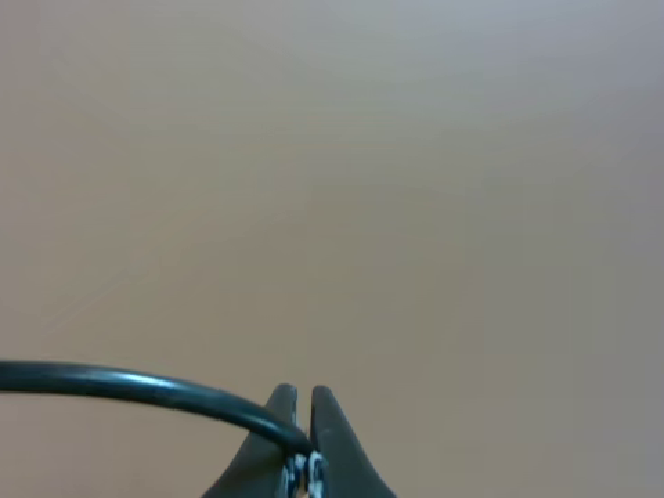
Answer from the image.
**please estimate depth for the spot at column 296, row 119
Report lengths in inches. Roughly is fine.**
9

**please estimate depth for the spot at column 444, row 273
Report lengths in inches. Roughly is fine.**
10

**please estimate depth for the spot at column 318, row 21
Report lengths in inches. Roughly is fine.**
9

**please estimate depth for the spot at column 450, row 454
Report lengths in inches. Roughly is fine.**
10

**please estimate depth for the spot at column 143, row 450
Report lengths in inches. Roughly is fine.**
10

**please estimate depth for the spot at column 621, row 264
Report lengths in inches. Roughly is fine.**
10

